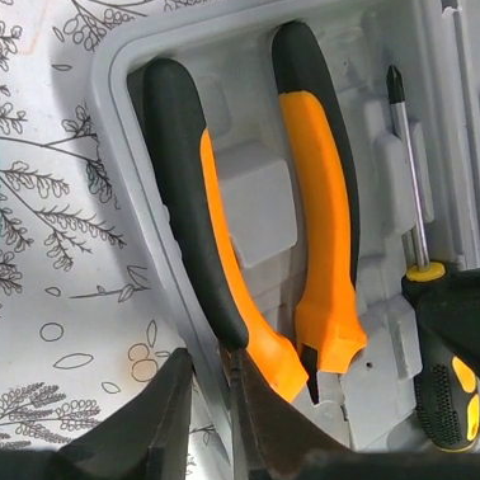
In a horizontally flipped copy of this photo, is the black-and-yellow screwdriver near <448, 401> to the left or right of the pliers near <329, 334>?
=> left
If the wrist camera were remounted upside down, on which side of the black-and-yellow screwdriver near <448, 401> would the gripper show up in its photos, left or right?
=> right
